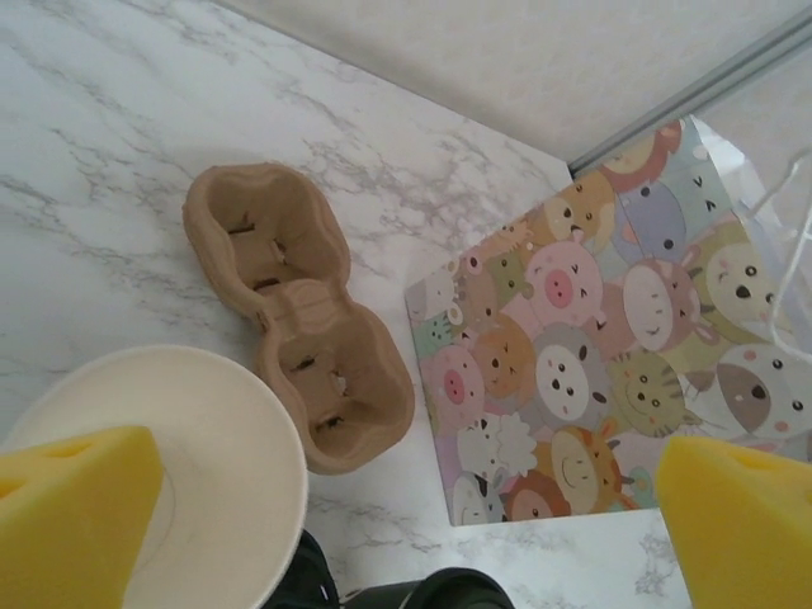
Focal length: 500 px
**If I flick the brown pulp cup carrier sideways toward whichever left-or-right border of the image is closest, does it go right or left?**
left

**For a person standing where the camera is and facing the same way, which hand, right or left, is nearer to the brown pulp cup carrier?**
left

